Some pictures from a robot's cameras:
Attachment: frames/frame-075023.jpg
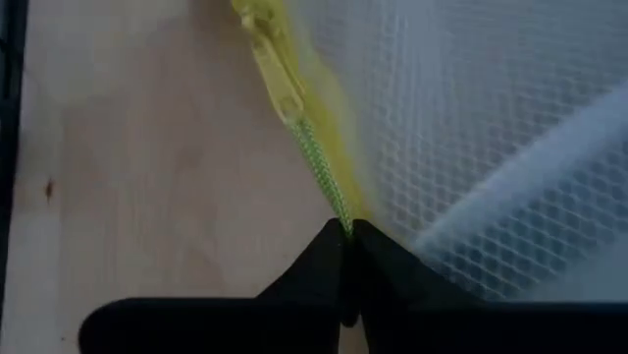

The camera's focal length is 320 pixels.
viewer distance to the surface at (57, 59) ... 7.8 inches
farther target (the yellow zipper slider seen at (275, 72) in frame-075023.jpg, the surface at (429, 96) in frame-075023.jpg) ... the yellow zipper slider seen at (275, 72) in frame-075023.jpg
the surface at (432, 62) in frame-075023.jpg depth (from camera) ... 5.2 inches
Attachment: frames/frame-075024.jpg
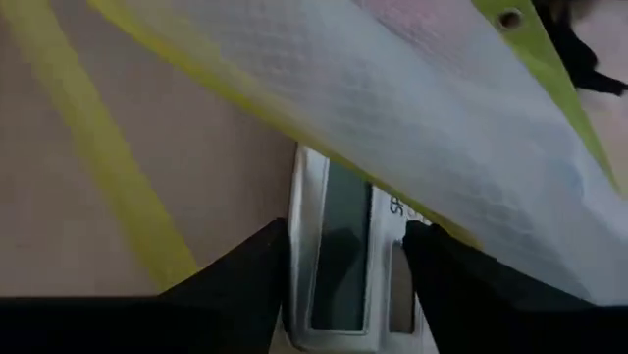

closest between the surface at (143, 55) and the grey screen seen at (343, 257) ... the grey screen seen at (343, 257)
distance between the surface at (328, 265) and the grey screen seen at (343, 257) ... 0.2 inches
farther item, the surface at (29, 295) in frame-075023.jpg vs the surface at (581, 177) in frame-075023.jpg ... the surface at (29, 295) in frame-075023.jpg
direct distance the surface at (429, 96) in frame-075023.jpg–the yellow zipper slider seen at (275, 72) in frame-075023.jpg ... 2.8 inches
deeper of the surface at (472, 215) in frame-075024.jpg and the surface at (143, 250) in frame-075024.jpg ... the surface at (143, 250) in frame-075024.jpg
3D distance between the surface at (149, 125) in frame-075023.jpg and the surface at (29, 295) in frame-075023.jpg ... 4.0 inches
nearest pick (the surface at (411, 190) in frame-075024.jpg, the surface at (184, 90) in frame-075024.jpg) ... the surface at (411, 190) in frame-075024.jpg
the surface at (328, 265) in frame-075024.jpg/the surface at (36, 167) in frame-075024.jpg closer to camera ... the surface at (328, 265) in frame-075024.jpg
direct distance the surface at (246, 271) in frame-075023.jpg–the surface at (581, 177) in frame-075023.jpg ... 5.1 inches
